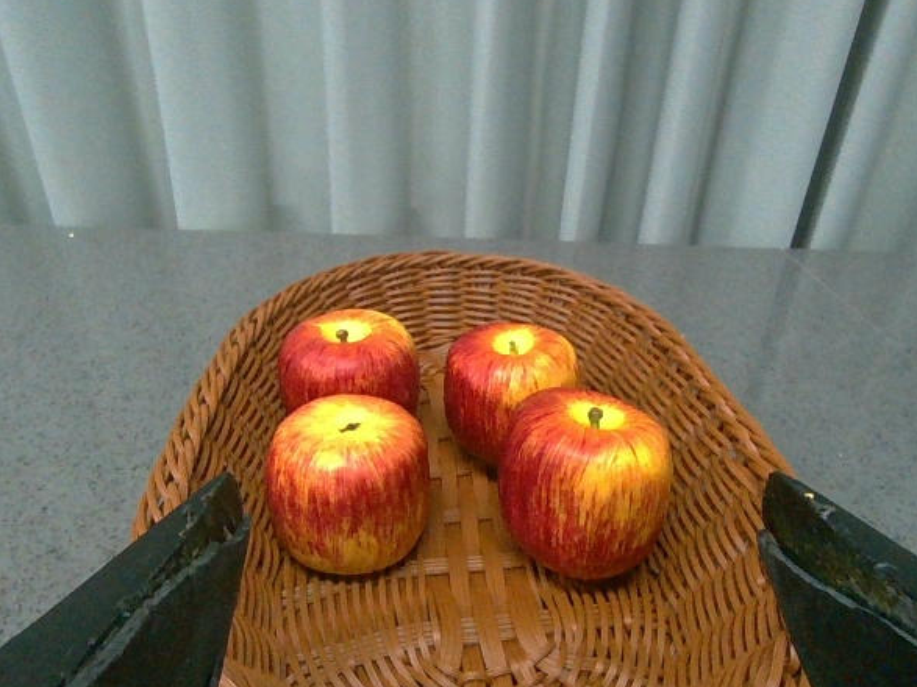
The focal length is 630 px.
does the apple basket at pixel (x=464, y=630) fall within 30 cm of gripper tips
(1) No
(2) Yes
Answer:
2
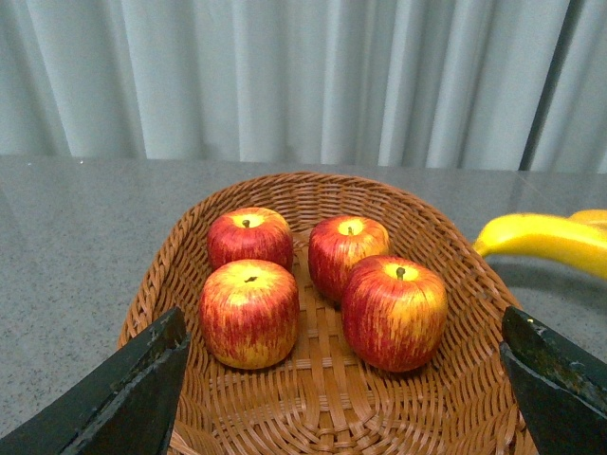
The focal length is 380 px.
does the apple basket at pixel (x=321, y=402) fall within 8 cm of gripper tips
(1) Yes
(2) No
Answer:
2
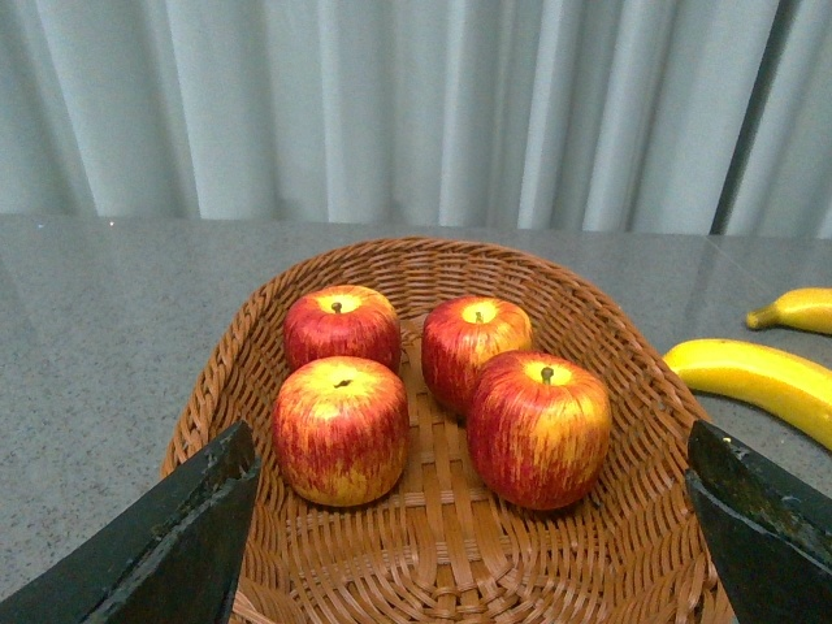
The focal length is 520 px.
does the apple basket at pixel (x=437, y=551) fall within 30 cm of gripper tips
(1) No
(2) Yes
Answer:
2
